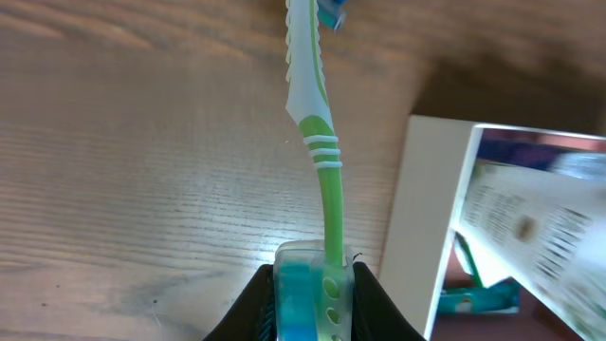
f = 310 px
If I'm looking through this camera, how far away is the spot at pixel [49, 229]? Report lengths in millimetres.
250 mm from the camera.

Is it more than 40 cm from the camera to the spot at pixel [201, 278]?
no

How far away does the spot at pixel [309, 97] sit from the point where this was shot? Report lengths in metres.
Its depth is about 0.094 m.

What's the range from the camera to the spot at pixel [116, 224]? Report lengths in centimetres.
Approximately 25.5 cm.

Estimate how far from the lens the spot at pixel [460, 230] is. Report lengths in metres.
0.195 m or so.

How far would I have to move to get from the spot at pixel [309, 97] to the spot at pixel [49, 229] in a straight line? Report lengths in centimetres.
It comes to 27.0 cm.

